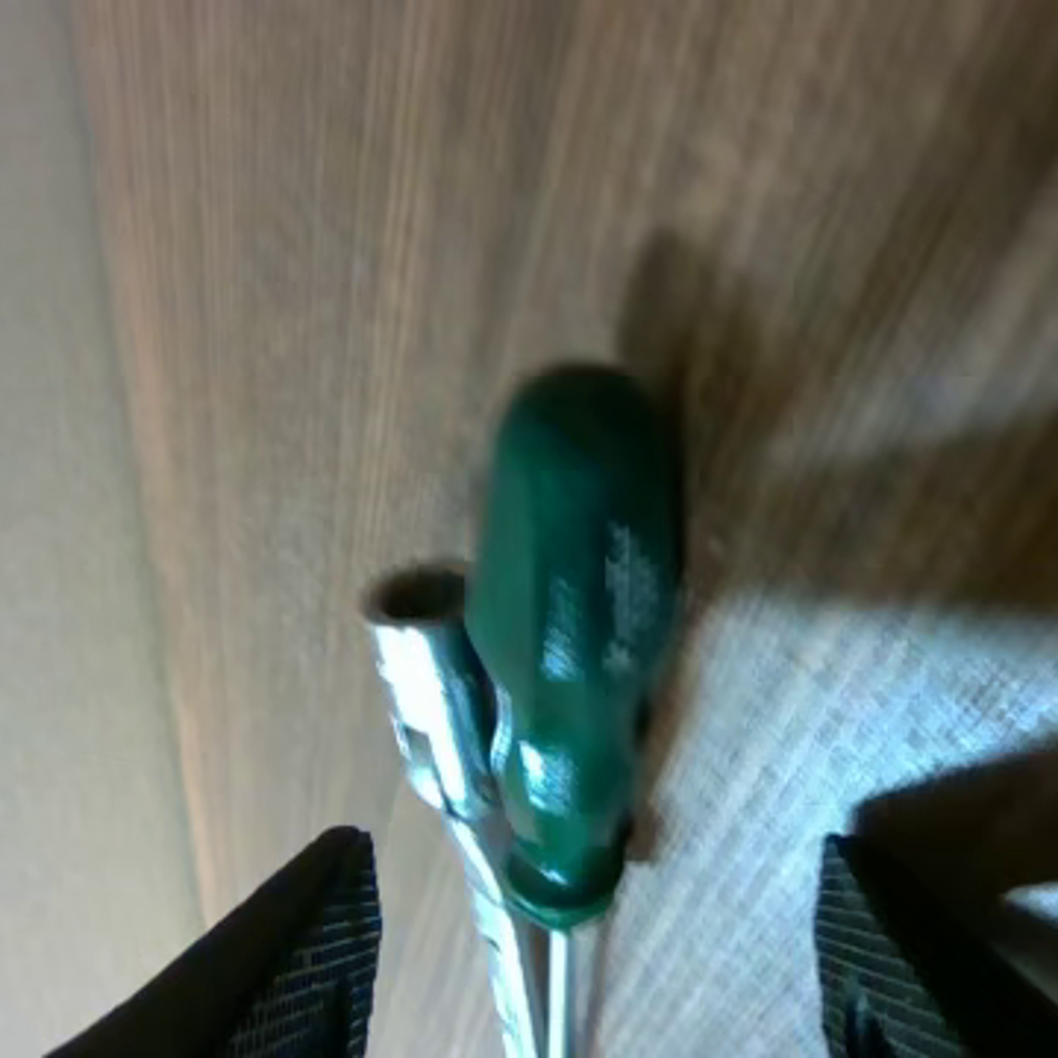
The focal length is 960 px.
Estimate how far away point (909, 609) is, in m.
0.082
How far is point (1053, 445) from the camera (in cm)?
6.9
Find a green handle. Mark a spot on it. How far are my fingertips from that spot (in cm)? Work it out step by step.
Where the fingertips would meet: at (594, 875), depth ≈ 9.5 cm
Green handle: at (577, 556), depth ≈ 8.5 cm
Forward = object depth - fingertip depth = 8.5 - 9.5 = -1.0 cm
Right of the fingertips ≈ -0.2 cm
Down from the fingertips ≈ -3.2 cm
Distance = √(forward² + right² + down²) = √((-1.0)² + (-0.2)² + (-3.2)²) = 3.4 cm
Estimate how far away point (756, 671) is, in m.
0.099
